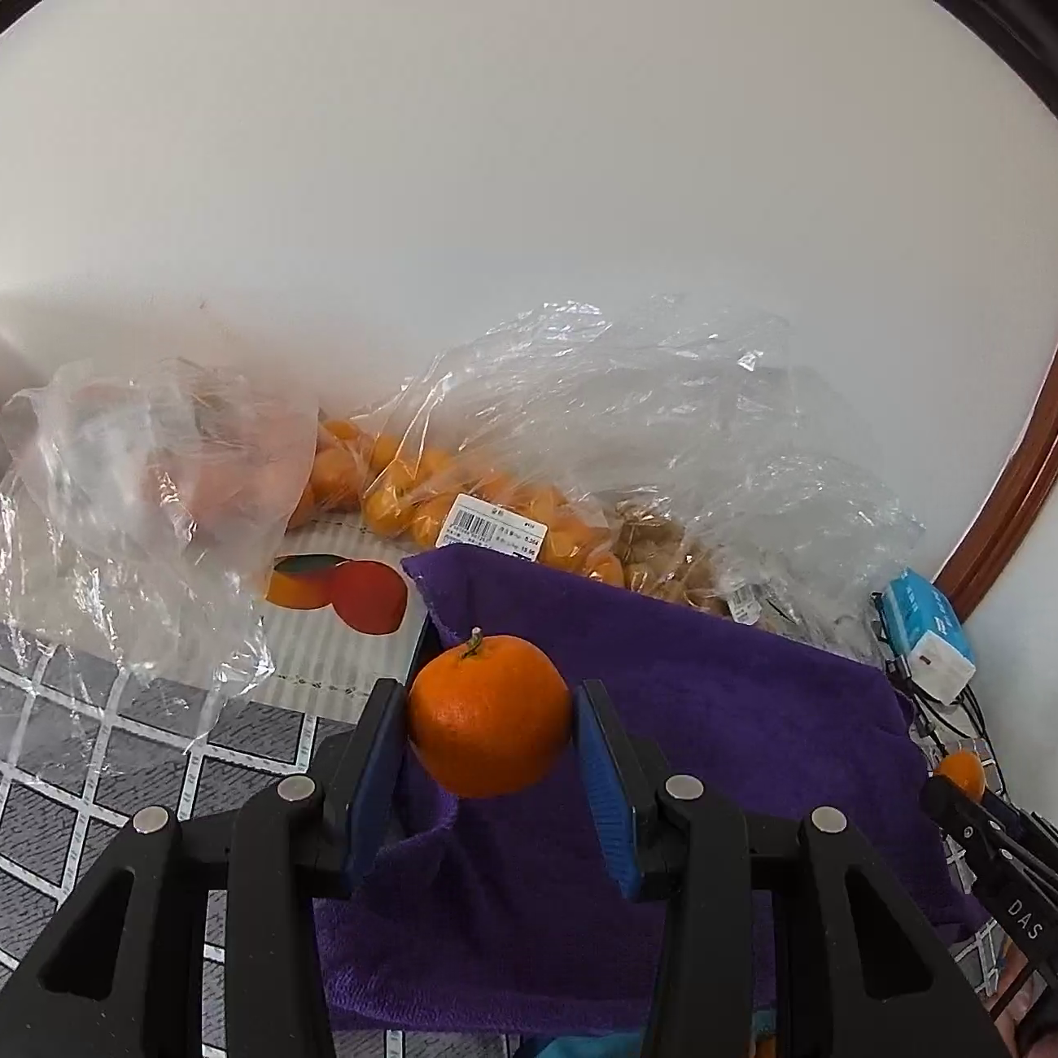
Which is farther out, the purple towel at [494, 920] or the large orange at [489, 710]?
The purple towel is further away.
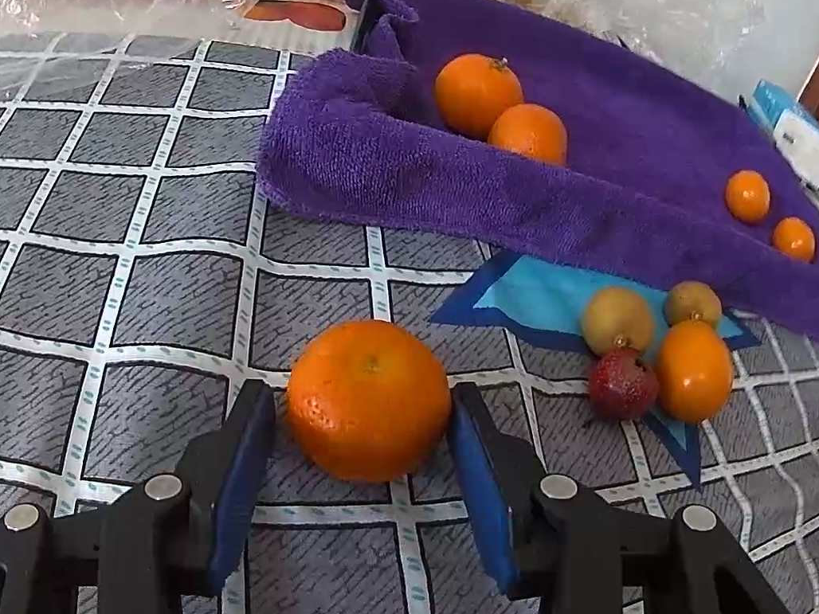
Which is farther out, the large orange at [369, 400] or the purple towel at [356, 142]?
The purple towel is further away.
